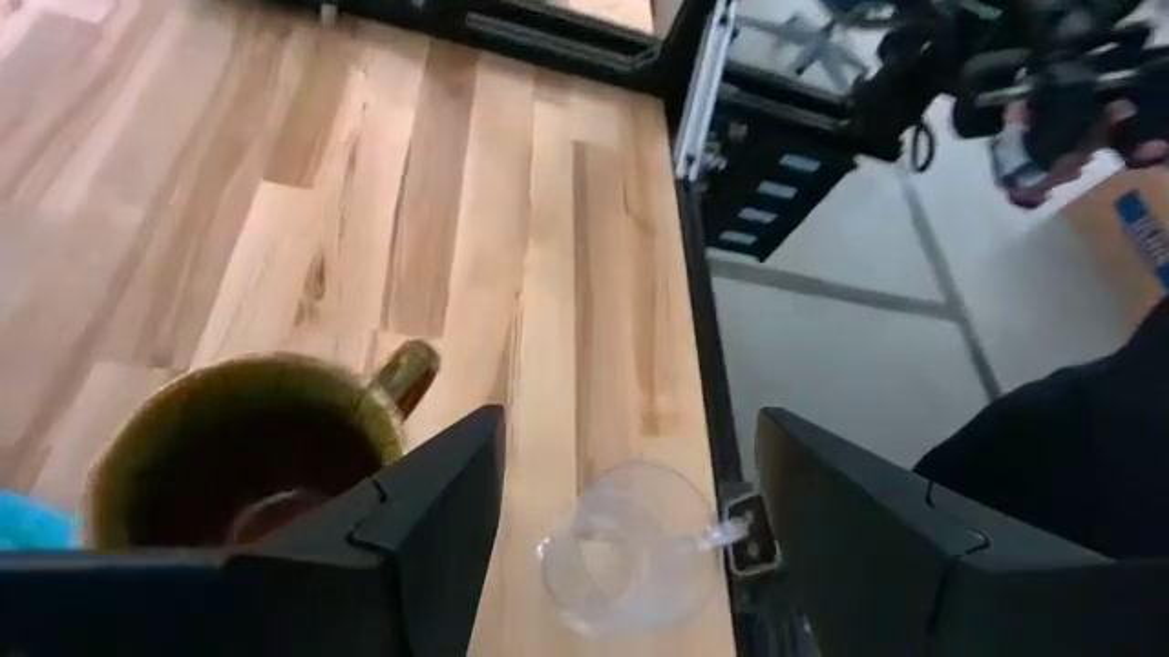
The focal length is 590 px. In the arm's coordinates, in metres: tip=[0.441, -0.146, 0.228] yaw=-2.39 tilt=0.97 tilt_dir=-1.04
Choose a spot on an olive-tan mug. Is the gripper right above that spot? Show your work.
Olive-tan mug: pixel (240, 448)
Where the gripper would land: (467, 619)
Error right in the image ≈ -0.112 m
Error up in the image ≈ 0.055 m
Image right, in the arm's axes = (cos(yaw), sin(yaw)) = (cos(-2.39), sin(-2.39)) = (-0.731, -0.683)
Image up, in the arm's axes = (-sin(yaw), cos(yaw)) = (0.683, -0.731)
Move = error right * image right + error up * image up = -0.112 * (-0.731, -0.683) + 0.055 * (0.683, -0.731) = (0.119, 0.036) m
Goal = tip + move = (0.441, -0.146) + (0.119, 0.036) = (0.560, -0.110) m
Distance to move = sqrt(0.119^2 + 0.036^2) = 0.124 m
Lined up (within 0.02 m)? 0.124 >= 0.02, so no
